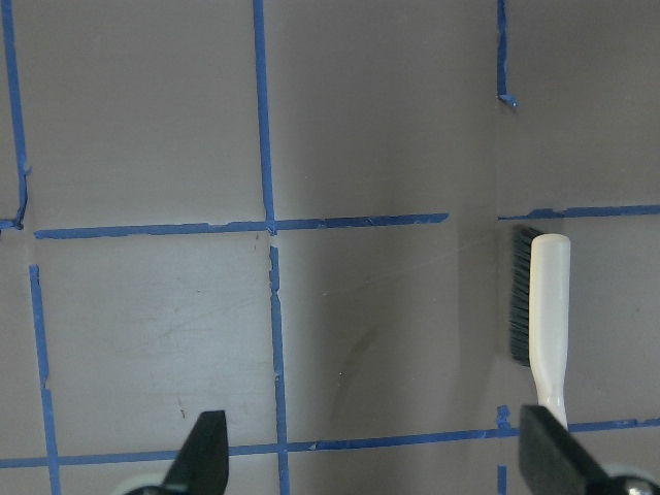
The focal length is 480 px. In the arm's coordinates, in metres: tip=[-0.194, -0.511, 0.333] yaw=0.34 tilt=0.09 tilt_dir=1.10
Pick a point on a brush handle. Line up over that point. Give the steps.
Brush handle: pixel (551, 248)
Where the gripper would land: (326, 288)
Gap right in the image: about 0.215 m
Gap up in the image: about 0.040 m
Image right, in the arm's axes = (cos(yaw), sin(yaw)) = (cos(0.34), sin(0.34)) = (0.943, 0.333)
Image up, in the arm's axes = (-sin(yaw), cos(yaw)) = (-0.333, 0.943)
Move = gap right * image right + gap up * image up = 0.215 * (0.943, 0.333) + 0.040 * (-0.333, 0.943) = (0.189, 0.109) m
New position = tip + move = (-0.194, -0.511) + (0.189, 0.109) = (-0.005, -0.402) m
Distance to move = sqrt(0.189^2 + 0.109^2) = 0.218 m
Lined up before moving (within 0.02 m)? 0.218 >= 0.02, so no
